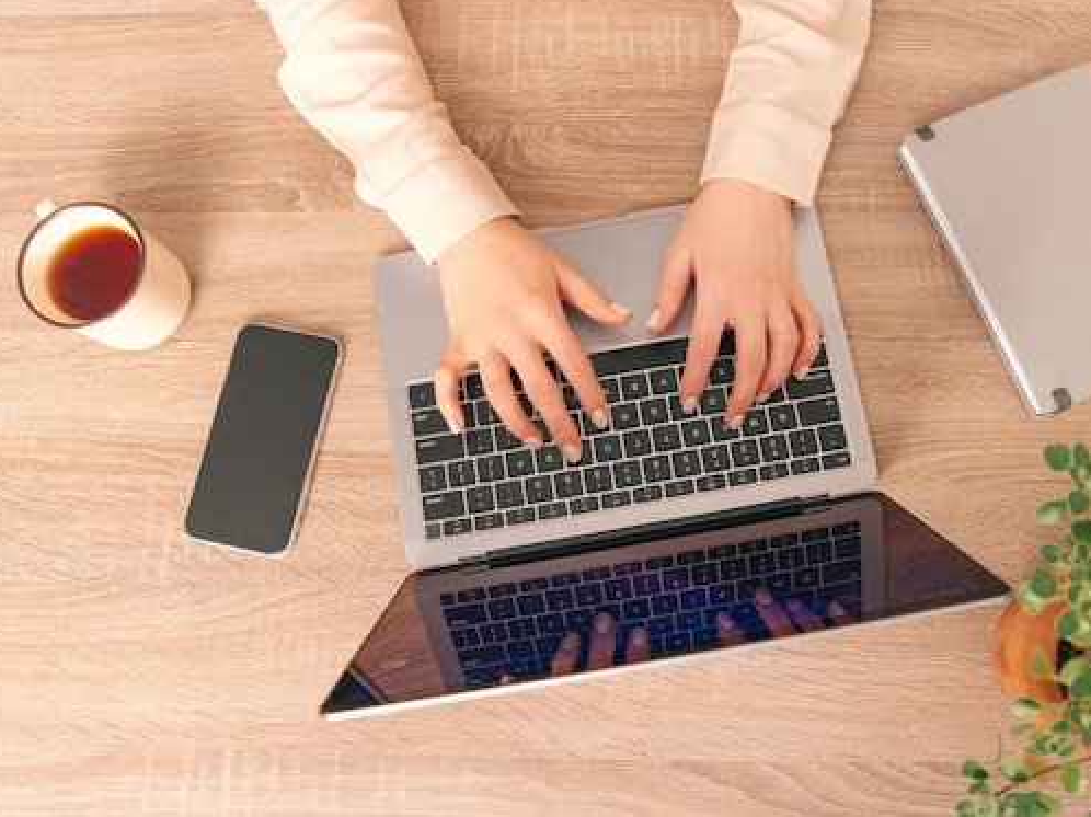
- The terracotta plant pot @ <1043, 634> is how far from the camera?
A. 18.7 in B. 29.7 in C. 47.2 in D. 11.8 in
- B
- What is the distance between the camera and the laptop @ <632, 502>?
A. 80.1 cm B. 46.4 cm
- A
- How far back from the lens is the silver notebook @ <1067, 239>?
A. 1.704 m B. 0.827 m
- B
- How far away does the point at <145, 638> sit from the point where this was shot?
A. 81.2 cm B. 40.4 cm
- A
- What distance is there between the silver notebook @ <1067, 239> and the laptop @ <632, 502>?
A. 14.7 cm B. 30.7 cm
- B
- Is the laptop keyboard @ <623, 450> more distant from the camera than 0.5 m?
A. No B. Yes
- B
